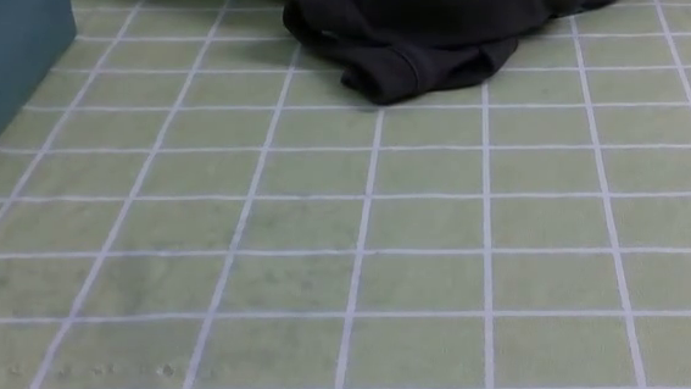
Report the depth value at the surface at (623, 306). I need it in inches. 14.7 in
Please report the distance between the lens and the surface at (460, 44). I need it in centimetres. 52.5 cm
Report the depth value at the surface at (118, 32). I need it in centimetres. 59.6 cm
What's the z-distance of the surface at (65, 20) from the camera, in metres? 0.561 m
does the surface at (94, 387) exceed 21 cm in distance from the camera yes
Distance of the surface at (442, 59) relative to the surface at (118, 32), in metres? 0.183 m
